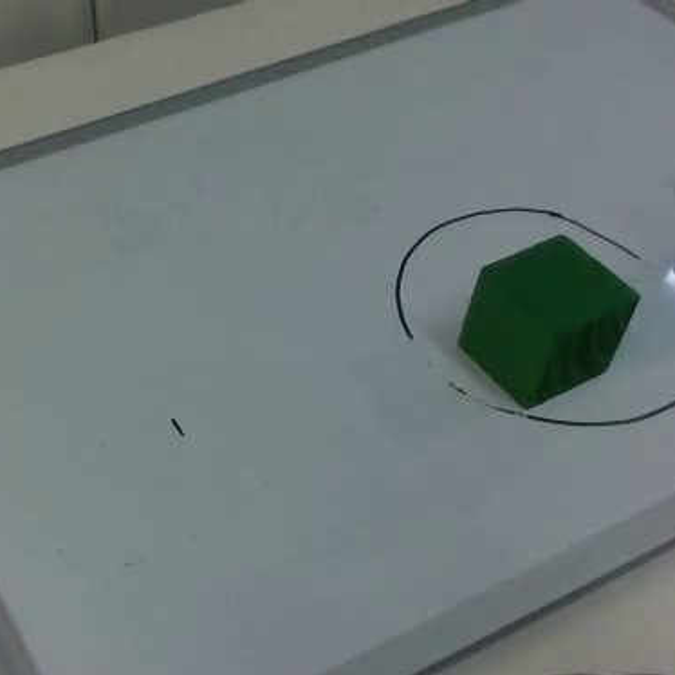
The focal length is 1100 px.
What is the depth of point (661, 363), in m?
0.53
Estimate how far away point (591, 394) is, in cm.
51.6
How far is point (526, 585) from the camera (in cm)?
45.0
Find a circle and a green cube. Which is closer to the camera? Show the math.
Circle: pixel (666, 360), depth ≈ 52.8 cm
Green cube: pixel (551, 311), depth ≈ 48.0 cm
Compare the depths: 48.0 < 52.8
Closer to the camera: green cube
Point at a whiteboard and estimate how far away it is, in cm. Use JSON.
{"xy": [226, 488], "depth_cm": 48.4}
